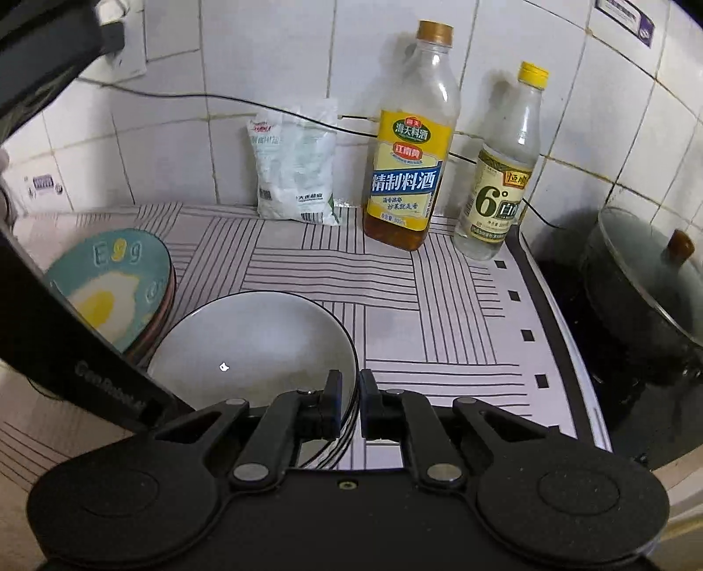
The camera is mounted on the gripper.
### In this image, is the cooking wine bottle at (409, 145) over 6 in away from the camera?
yes

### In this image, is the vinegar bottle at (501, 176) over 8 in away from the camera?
yes

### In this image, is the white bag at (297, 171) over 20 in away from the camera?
no

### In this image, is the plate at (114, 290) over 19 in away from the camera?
no

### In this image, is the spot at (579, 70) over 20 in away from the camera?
no

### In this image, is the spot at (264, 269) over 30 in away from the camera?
no

